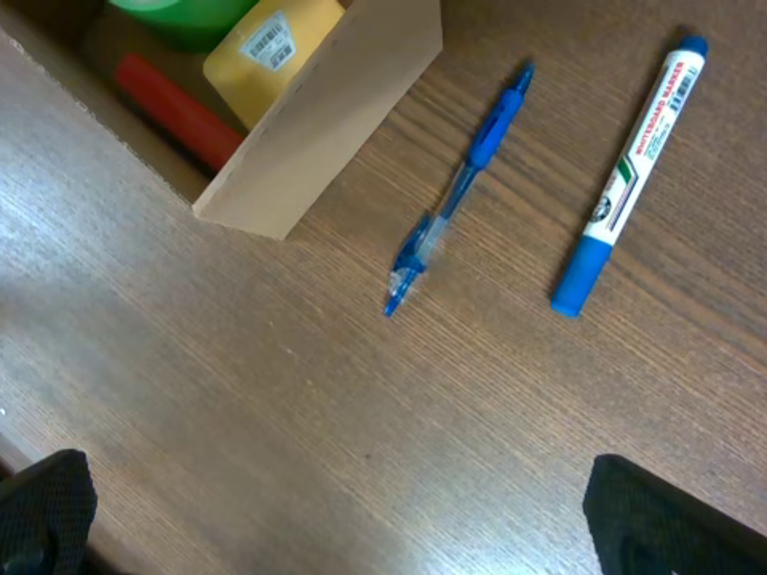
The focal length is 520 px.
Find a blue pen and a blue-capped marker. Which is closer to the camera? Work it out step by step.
Blue pen: at (459, 192), depth ~ 26.7 cm
Blue-capped marker: at (630, 176), depth ~ 24.0 cm
Depths: 24.0 < 26.7
Answer: blue-capped marker
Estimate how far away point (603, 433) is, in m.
0.256
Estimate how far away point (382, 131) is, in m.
0.280
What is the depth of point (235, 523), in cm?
30.1
